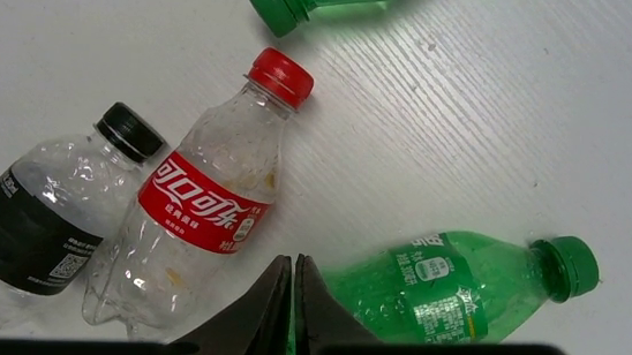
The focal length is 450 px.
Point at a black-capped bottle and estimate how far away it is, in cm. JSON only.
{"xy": [42, 223], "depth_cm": 21.5}
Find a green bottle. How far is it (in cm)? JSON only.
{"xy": [439, 285], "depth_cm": 19.8}
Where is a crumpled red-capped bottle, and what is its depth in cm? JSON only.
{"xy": [203, 216], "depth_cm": 20.3}
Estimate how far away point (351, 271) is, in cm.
21.9
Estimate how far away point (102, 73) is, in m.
0.261
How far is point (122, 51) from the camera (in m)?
0.258
